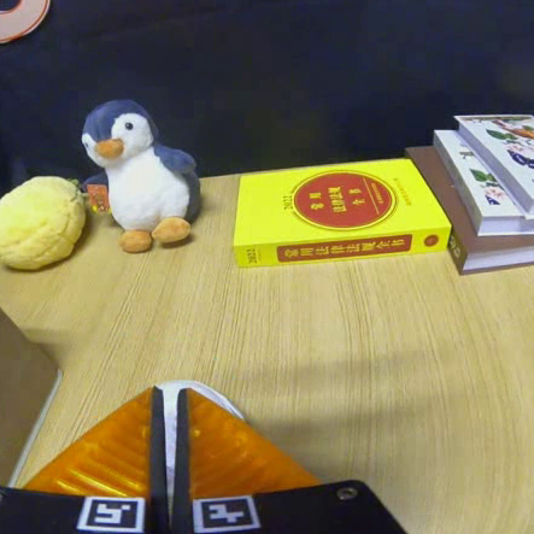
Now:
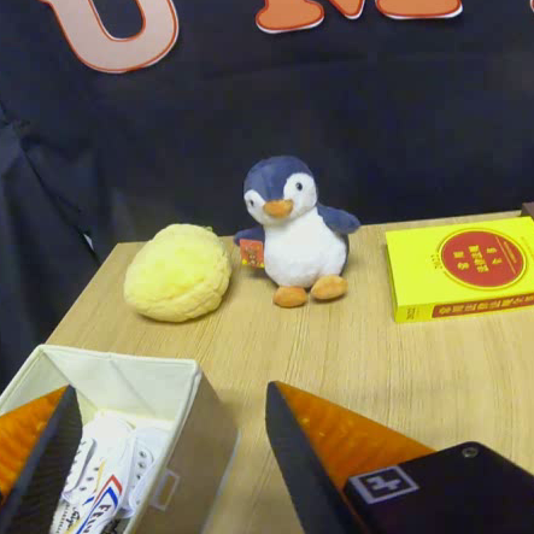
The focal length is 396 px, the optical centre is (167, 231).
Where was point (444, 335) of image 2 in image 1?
[291, 280]
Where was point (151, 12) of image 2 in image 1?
out of view
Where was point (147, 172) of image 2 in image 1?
[36, 137]
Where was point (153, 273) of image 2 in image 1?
[2, 218]
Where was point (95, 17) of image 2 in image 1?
out of view
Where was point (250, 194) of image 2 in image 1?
[85, 137]
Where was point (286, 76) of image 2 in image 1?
[150, 33]
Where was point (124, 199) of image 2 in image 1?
[23, 165]
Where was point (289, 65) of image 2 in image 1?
[154, 22]
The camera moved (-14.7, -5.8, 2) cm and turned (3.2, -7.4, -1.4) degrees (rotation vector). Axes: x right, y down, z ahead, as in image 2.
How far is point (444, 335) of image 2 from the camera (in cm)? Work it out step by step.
Match in image 1: (291, 280)
Lens distortion: too large to triangulate
Depth by eye ≈ 38.2 cm
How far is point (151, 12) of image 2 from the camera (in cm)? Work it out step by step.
Match in image 1: out of view, so can't triangulate
Depth by eye ≈ 64.1 cm
